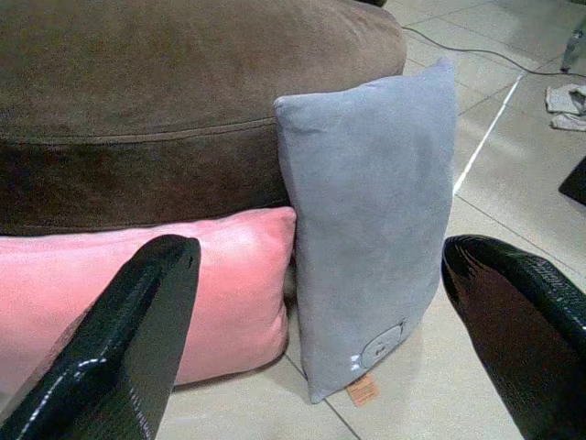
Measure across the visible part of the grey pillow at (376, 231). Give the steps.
Actual size ≈ 18.3 cm
Edge pixels: (296, 240), (446, 224)
Size in the image = √((446 - 296)² + (240 - 224)²) = 151 px
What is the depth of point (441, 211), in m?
0.43
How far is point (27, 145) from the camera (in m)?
0.33
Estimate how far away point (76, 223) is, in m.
0.40
